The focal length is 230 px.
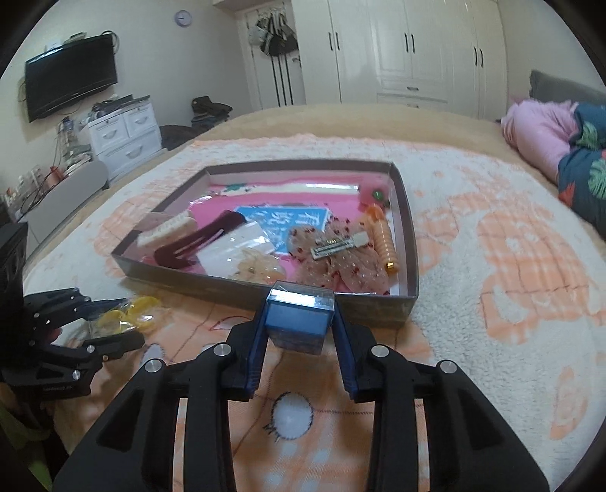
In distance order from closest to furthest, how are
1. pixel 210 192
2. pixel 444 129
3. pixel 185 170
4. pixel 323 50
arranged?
pixel 210 192, pixel 185 170, pixel 444 129, pixel 323 50

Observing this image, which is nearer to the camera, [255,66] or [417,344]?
[417,344]

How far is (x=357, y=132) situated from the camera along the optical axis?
0.581 metres

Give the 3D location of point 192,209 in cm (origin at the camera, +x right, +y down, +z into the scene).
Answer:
(-16.3, -6.1, 32.2)

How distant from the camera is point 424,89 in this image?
174.9 centimetres

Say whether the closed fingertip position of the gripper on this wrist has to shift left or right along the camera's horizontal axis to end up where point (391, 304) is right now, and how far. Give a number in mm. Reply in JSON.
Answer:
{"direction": "right", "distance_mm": 54}

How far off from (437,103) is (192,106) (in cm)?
257.4

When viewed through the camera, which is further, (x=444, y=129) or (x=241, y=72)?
(x=241, y=72)

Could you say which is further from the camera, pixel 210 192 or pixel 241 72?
pixel 241 72

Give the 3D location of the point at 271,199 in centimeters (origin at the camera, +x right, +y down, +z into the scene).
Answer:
(-3.9, -6.8, 30.9)

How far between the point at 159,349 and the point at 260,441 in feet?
0.351

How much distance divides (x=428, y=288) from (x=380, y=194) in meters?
0.123

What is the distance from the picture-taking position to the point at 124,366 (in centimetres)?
13.3

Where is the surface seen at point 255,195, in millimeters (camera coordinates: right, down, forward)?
(-65, -76, 323)

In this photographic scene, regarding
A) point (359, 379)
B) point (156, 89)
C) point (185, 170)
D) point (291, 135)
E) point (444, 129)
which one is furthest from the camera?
point (156, 89)

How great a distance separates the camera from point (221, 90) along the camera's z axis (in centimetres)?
224.4

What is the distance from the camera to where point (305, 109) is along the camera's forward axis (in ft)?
3.722

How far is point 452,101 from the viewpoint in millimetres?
1697

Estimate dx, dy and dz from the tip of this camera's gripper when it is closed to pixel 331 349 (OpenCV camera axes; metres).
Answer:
(0.020, 0.031, 0.016)

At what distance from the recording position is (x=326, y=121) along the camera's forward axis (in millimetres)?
760

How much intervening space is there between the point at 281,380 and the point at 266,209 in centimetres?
20.7

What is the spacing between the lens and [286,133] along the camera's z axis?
63.5 cm

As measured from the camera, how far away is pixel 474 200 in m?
0.253

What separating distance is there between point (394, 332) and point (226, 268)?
14.9cm

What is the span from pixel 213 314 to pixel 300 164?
0.788 ft

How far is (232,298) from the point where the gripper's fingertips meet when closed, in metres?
0.067

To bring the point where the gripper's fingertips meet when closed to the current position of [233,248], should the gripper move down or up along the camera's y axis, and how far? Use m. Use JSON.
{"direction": "up", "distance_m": 0.037}
